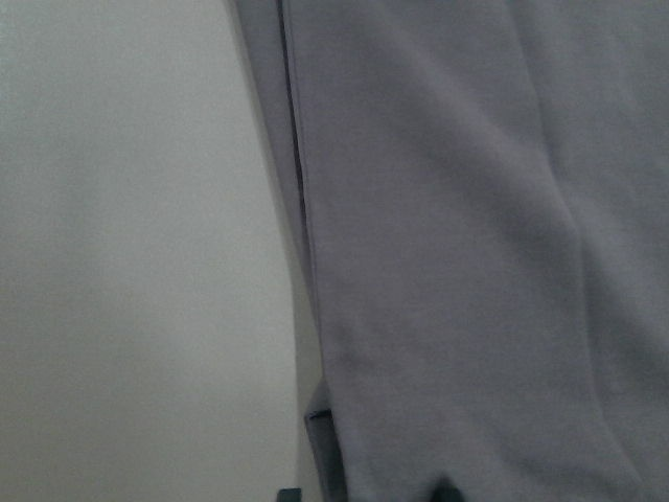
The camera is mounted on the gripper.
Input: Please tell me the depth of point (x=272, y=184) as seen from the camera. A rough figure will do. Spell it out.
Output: Twenty centimetres.
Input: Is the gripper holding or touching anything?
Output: Only dark tips show at the bottom edge, one of them over the grey fabric, and it isn't clear whether they are touching or holding it.
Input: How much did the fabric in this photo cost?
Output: The photo doesn't show what the fabric cost, so I can't tell.
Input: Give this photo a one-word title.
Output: Fabric
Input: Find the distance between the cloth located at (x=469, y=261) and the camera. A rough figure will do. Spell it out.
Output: Twenty centimetres.
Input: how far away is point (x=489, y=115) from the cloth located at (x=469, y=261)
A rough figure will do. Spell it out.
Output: Seven centimetres.
